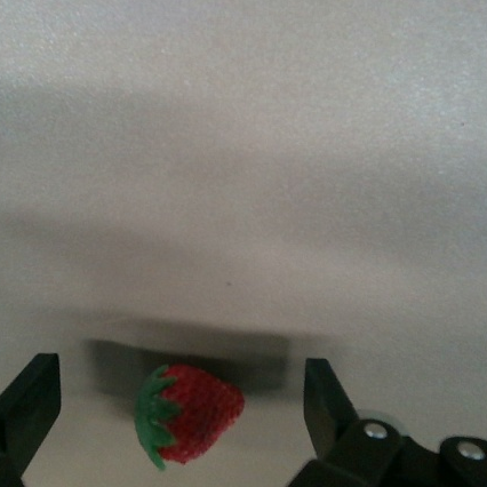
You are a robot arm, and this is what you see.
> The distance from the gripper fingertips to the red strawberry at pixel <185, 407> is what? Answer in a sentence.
From the end effector fingertips to the red strawberry at pixel <185, 407> it is 2.5 centimetres.
